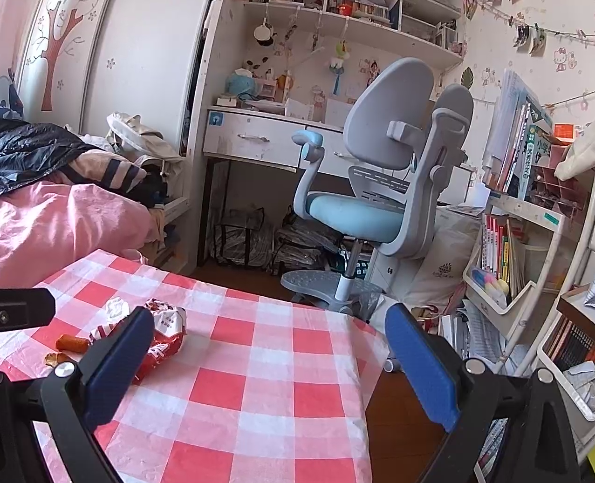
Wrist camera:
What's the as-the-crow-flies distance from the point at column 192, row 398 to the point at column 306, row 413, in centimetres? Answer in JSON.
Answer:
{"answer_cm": 12.4}
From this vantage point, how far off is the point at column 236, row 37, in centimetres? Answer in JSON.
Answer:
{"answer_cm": 114.0}
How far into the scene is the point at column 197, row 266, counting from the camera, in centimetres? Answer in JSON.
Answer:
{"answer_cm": 141.2}
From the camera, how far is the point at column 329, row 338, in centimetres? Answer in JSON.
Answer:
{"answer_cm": 40.7}
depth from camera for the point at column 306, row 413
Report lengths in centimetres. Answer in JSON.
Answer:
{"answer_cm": 27.3}
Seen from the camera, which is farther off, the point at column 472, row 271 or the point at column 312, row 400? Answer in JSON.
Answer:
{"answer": "point at column 472, row 271"}
